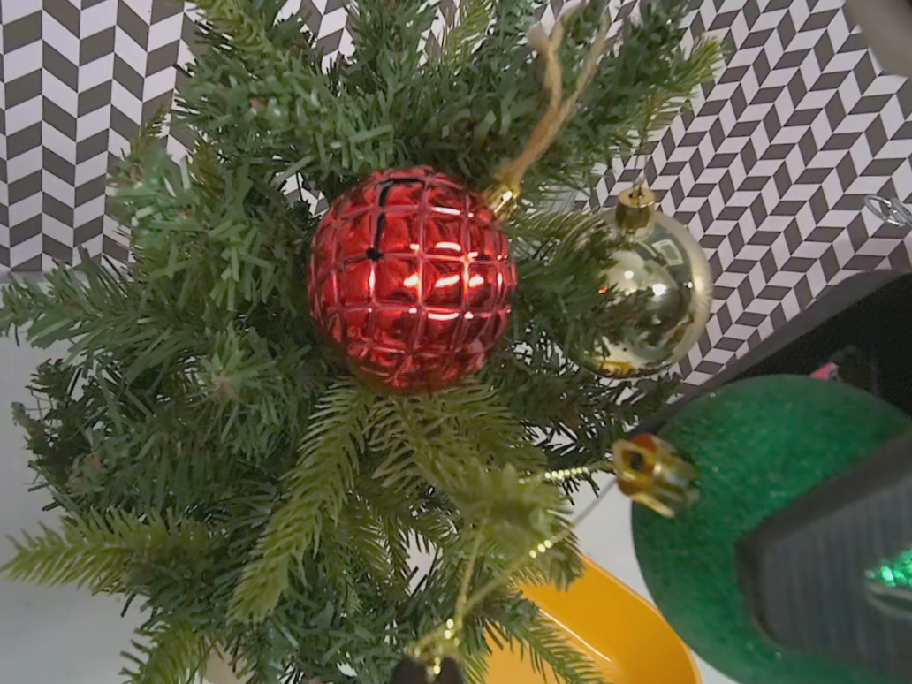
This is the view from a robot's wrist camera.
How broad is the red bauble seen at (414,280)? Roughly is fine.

Approximately 5 cm.

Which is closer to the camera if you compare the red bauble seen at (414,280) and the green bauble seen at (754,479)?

The green bauble is closest.

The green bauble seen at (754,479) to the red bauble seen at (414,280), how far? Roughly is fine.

Around 8 cm, point to point.

